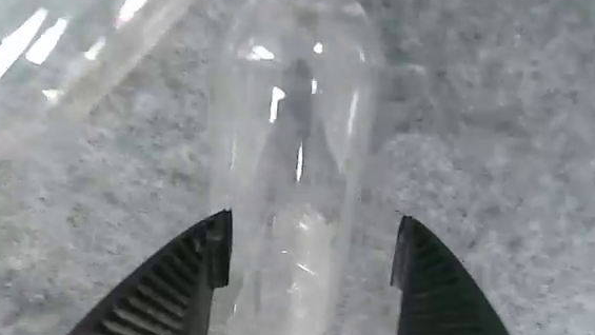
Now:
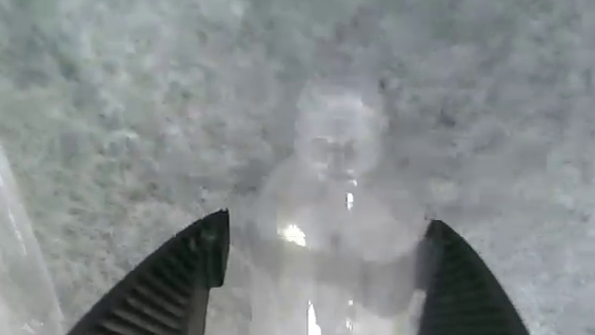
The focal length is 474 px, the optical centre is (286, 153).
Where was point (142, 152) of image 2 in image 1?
[421, 81]
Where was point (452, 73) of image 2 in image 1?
out of view
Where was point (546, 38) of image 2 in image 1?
out of view
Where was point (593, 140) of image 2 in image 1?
out of view
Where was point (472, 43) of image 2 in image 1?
out of view
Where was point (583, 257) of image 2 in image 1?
out of view
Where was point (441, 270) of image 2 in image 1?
on the gripper
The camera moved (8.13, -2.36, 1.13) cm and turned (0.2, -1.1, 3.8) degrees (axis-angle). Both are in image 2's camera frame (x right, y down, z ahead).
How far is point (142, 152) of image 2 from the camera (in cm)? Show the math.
Match in image 1: (421, 81)
Lens distortion: small
With the camera's turn undone = (421, 81) rotated by (-0.2, 1.1, -3.8) degrees = (426, 73)
Disparity in x = 426 - 142 = 284 px
Pixels from centre = 426 - 286 = 140 px
Depth = (focal length * move right - pixels from centre * move ahead) / disparity = (474 * 8.13 - 140 * 1.13) / 284 = (3853.62 - 158.2) / 284 = 3695.42 / 284 = 13.0 cm
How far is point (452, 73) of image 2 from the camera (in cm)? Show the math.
Match in image 1: out of view, so can't triangulate
Depth by eye ~ 12.0 cm
